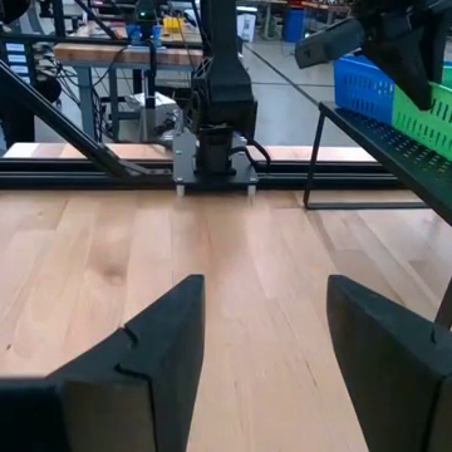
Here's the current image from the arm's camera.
Q: In the direction the fingers point, how far is the blue basket near (364, 86) ahead of the jaws?
A: 0.385 metres or so.
Q: Looking at the image, how far left or right of the fingertips is the blue basket near (364, 86)?
A: It's 0.136 metres to the right.
Q: To center the gripper's aim on the blue basket near (364, 86), which vertical direction in the camera picture?
A: Camera frame says up.
